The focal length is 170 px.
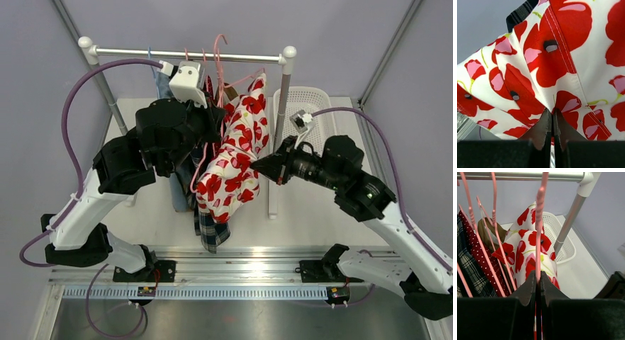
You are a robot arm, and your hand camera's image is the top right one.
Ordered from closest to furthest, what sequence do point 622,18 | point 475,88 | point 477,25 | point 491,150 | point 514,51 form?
point 491,150 < point 622,18 < point 514,51 < point 475,88 < point 477,25

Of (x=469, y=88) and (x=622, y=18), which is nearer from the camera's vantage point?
(x=622, y=18)

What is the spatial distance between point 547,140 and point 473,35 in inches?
28.17

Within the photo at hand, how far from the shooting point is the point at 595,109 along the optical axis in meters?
0.167

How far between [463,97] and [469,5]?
1.876 ft

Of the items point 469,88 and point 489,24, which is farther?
point 489,24

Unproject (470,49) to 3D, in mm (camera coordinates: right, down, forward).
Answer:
(-295, -143, 726)

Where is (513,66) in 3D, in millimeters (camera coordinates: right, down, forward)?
(-24, -15, 150)

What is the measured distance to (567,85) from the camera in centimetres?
14.4

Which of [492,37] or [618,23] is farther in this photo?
[492,37]

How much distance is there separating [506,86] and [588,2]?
0.099m

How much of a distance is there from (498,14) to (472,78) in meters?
0.604

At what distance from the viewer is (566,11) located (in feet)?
0.396

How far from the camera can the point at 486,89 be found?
6.61 inches

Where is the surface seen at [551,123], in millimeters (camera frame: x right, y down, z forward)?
(7, 25, 105)

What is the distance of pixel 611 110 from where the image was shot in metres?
0.172

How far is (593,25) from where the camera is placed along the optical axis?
122mm

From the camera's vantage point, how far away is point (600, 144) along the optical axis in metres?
0.033

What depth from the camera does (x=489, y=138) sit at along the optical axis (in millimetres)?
722

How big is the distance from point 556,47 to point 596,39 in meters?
0.031

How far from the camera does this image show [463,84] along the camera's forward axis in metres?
0.177

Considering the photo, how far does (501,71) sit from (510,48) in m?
0.023

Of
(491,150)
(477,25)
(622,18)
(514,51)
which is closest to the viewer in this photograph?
(491,150)
